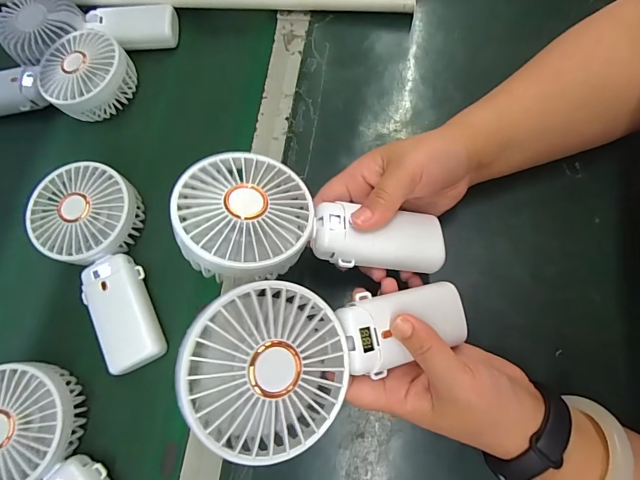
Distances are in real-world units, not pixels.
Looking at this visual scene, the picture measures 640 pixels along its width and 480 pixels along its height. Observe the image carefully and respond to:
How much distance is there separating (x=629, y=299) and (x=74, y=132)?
539 millimetres

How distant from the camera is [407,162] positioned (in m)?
0.256

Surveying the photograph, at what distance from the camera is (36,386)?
0.956 feet

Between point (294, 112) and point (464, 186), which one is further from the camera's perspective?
point (294, 112)

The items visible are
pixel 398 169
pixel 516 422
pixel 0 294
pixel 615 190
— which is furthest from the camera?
pixel 0 294

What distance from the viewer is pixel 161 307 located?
34.3 centimetres

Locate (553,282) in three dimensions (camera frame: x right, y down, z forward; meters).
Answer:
(0.191, 0.035, 0.308)

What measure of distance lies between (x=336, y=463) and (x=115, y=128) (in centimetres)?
38.2

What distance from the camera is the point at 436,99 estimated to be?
36.9 centimetres

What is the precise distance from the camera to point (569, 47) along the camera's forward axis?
28.9 centimetres

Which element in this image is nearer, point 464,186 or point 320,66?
point 464,186

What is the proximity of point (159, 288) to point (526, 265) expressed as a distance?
1.041 ft

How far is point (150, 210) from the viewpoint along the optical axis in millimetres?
375

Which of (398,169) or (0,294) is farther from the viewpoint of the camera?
(0,294)

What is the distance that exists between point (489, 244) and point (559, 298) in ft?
0.220

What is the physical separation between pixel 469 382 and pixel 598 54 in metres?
0.260

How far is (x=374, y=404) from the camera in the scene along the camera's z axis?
9.44 inches

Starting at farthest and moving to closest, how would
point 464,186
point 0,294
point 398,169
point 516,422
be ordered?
point 0,294, point 464,186, point 398,169, point 516,422

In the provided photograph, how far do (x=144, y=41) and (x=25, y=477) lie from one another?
1.337 ft

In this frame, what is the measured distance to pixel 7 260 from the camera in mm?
389

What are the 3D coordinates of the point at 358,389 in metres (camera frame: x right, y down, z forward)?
(0.025, 0.093, 0.240)

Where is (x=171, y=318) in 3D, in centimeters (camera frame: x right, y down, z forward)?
(-12.8, 6.9, 33.9)

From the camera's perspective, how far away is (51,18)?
15.98 inches
